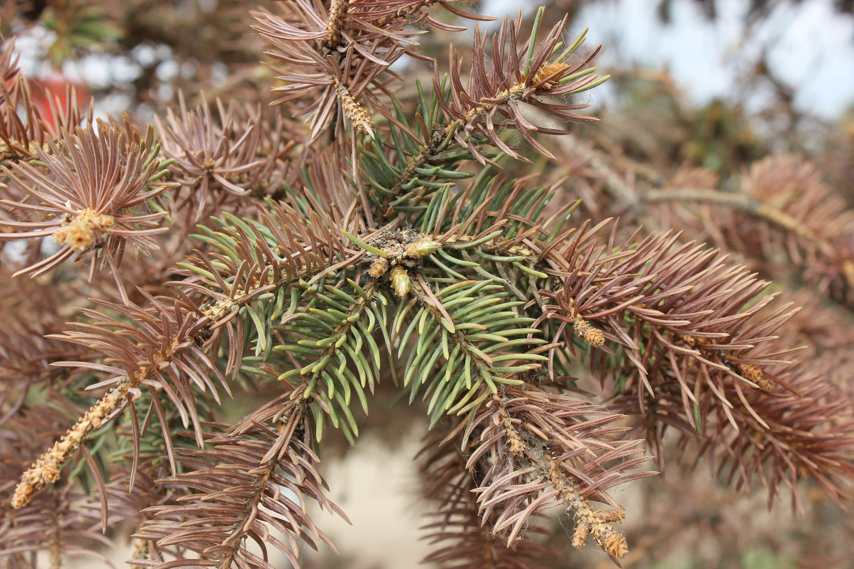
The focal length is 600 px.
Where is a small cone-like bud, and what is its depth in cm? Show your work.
Location: (83, 230)
Edges: (57, 242), (110, 215)
Apparent size = √((110 - 57)² + (242 - 215)²) = 59 px
Real size ≈ 1.3 cm
Distance = focal length × real size / apparent size = 600 × 1.3 / 59 = 13.2 cm
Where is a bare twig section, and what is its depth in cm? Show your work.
Location: (741, 206)
Edges: (644, 192), (830, 245)
Apparent size = √((830 - 644)² + (245 - 192)²) = 193 px
Real size ≈ 9.5 cm
Distance = focal length × real size / apparent size = 600 × 9.5 / 193 = 29.5 cm
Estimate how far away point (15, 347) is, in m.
0.199
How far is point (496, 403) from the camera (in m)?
0.145
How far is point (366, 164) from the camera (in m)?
0.165
